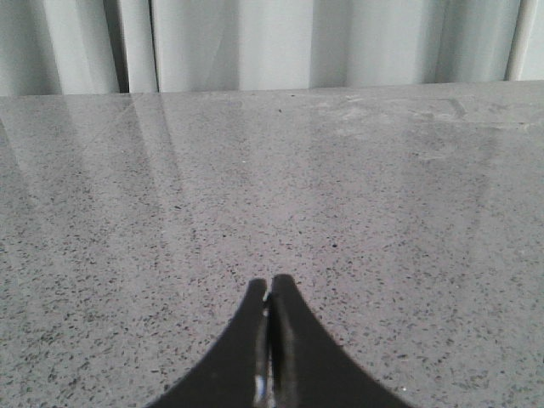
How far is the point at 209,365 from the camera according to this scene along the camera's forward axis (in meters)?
0.073

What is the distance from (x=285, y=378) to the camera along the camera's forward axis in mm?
74

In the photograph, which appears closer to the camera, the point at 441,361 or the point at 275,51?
the point at 441,361

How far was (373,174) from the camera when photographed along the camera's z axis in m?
0.365

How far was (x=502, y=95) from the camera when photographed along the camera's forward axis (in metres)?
0.567

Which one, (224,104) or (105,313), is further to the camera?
(224,104)

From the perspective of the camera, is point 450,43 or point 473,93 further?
point 450,43

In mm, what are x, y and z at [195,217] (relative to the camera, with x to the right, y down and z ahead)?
(-54, 17, 309)

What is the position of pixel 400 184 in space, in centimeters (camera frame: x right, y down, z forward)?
(10.8, -0.8, 34.6)

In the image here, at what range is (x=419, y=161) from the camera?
0.386 m

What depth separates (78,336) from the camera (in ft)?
0.690

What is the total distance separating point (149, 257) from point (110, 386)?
94 mm

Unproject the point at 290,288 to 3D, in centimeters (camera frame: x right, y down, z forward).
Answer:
(0.5, 2.4, 10.4)

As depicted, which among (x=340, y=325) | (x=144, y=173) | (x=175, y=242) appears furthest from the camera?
(x=144, y=173)

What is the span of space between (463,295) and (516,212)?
0.365ft

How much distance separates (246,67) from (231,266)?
44.7 cm

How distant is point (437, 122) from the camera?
18.83 inches

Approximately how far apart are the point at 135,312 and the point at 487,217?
24.1 cm

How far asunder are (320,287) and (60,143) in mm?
352

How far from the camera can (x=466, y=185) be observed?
0.340 meters

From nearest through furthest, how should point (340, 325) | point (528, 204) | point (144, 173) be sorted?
point (340, 325) → point (528, 204) → point (144, 173)

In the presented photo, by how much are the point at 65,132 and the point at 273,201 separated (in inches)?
11.78

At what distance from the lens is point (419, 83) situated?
0.645 m
